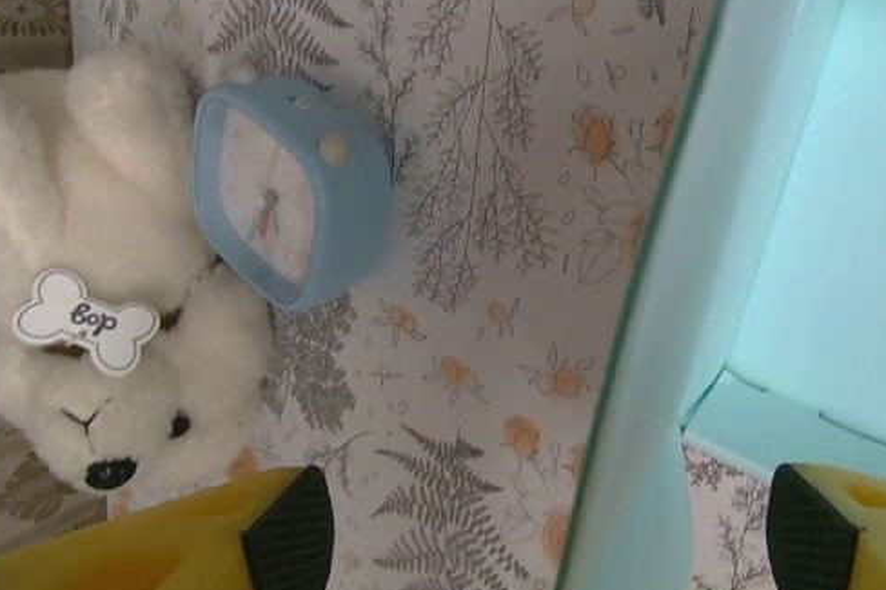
How far is the clock displaced sideways from the gripper fingers in mm? Roughly is fine. Don't use digits. -> left: one hundred five millimetres
Should the TCP slide left or right to align with the pale turquoise paper box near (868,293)? -> right
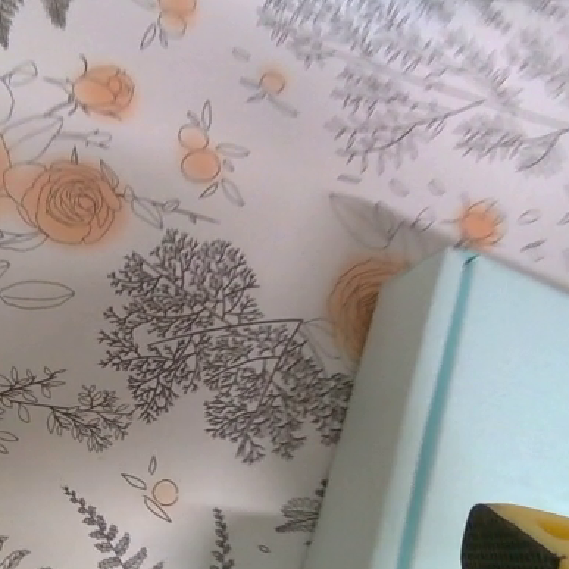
How far is the pale mint-green paper box near (505,390) displaced sideways from the gripper fingers in mm? Roughly is fine. Don't use digits. -> right: seventy-six millimetres
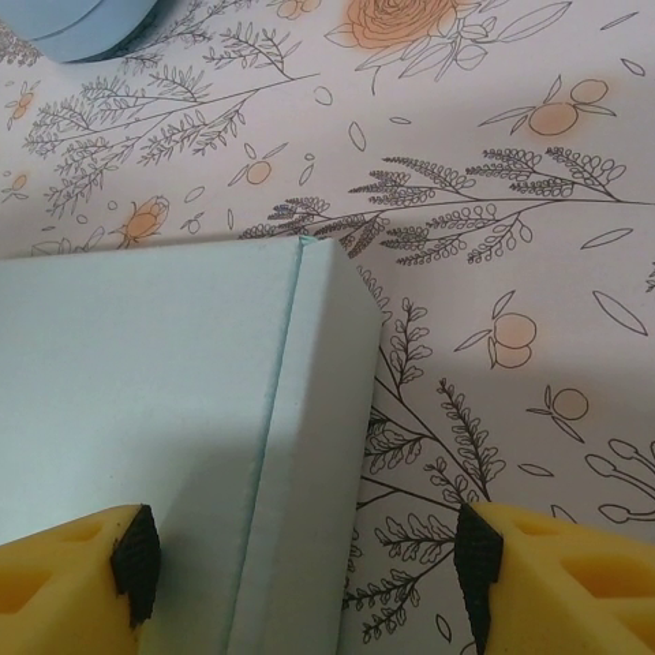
How far is the box near (187,381) displaced sideways from the gripper fingers in mm? Roughly is fine. Don't use digits. -> left: twenty-four millimetres
